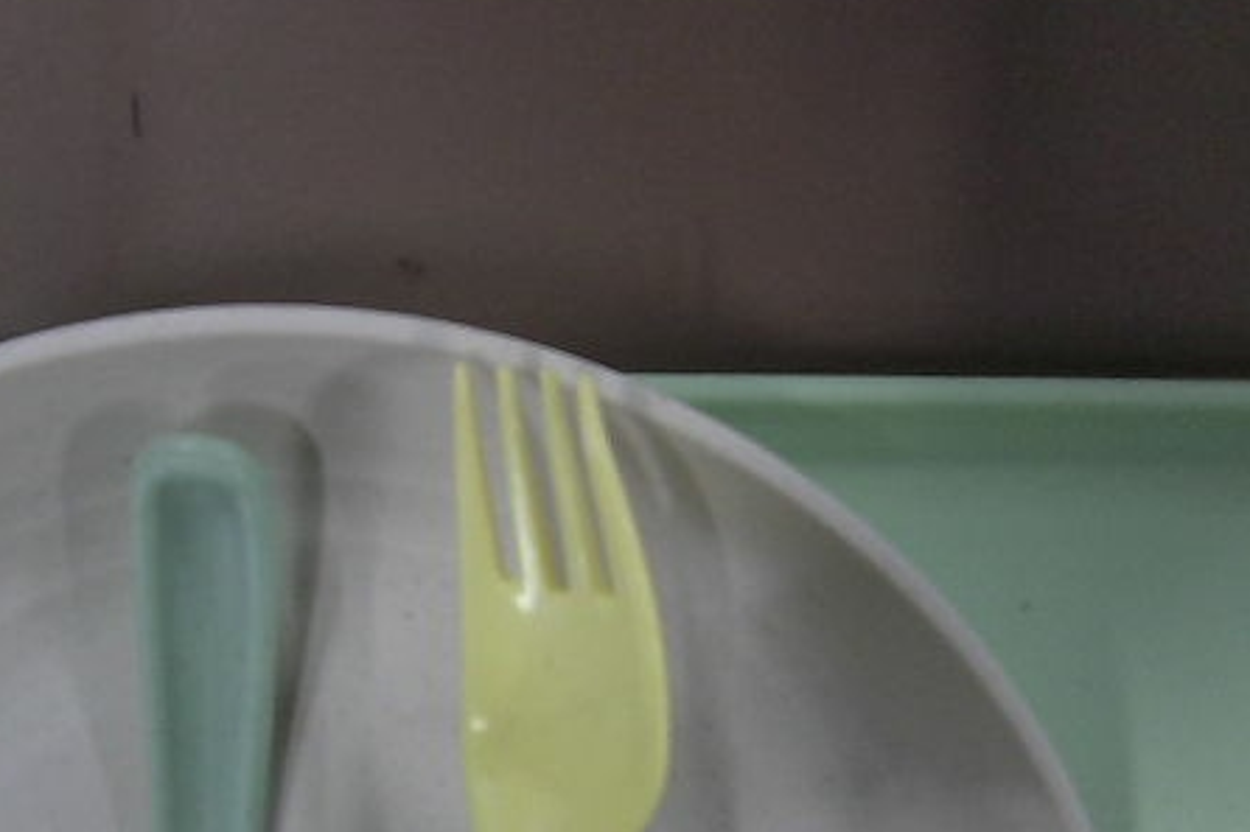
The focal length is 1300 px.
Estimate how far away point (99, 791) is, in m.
0.169
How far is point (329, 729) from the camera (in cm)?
16.9
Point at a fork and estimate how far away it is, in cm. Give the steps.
Position in the image: (567, 684)
Opposite edges: (471, 812), (653, 807)
Apparent size = √((653 - 471)² + (812 - 807)²) = 182 px
True size ≈ 2.1 cm
Distance = focal length × true size / apparent size = 1300 × 2.1 / 182 = 15.0 cm
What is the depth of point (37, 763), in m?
0.168
